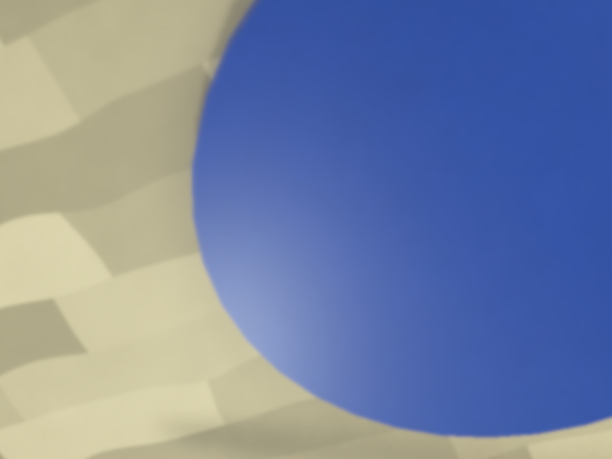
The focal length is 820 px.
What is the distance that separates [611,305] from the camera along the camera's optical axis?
0.121 metres

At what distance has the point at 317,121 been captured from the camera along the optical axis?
103 mm

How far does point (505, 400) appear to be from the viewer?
0.432 ft

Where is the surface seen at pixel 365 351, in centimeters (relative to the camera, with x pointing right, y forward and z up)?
(0.9, 12.5, -1.9)

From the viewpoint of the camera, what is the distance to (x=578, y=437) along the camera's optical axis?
14.3cm

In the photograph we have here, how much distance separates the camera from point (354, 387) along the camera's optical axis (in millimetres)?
130

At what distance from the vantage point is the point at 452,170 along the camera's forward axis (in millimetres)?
107

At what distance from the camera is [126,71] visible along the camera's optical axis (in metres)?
0.103

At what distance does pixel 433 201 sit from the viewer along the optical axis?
0.110 meters
